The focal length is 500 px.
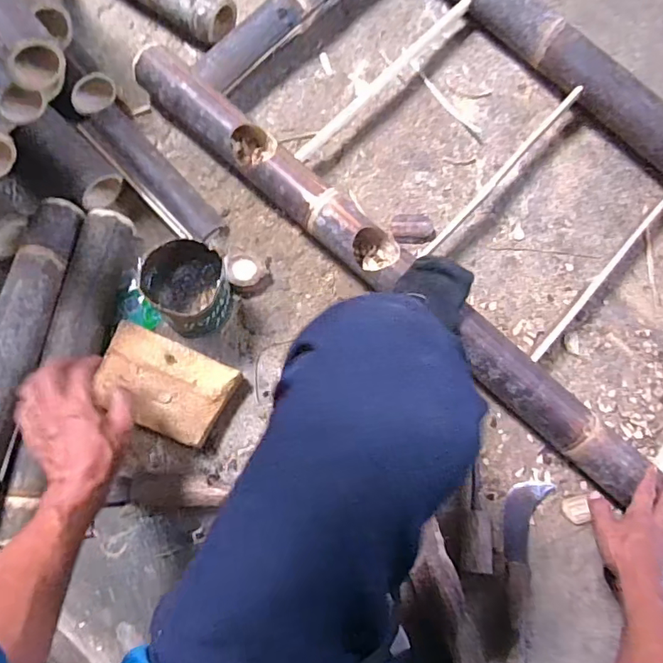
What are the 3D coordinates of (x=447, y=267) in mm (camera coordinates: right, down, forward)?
(151, -83, 641)

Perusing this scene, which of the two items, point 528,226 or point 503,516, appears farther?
point 528,226

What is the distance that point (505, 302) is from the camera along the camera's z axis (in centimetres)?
75.0

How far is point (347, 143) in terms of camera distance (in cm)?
79.7

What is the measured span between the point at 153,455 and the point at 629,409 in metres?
0.690

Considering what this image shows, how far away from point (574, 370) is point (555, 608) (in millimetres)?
335

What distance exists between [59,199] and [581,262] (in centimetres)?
76.4

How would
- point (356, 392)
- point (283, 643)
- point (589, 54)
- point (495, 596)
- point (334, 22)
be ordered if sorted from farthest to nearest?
point (334, 22)
point (589, 54)
point (495, 596)
point (283, 643)
point (356, 392)

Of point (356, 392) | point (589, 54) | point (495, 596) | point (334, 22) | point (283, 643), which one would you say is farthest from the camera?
point (334, 22)

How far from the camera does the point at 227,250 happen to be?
29.35 inches

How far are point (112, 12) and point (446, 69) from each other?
53.7 cm

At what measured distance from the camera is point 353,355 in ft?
0.820

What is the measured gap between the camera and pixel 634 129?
767 mm

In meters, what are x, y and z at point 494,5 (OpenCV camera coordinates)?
(0.254, -0.505, 0.773)

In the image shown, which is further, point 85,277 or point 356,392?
point 85,277

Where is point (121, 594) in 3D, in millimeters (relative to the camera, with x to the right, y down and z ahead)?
(-266, 334, 639)

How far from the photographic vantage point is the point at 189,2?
0.744 m

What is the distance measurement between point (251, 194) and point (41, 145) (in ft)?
0.916

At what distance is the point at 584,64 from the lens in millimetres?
742

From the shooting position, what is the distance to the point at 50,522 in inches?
16.97

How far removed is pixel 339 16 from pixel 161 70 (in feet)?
1.034

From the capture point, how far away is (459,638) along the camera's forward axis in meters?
0.609

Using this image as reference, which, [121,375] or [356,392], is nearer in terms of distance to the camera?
[356,392]
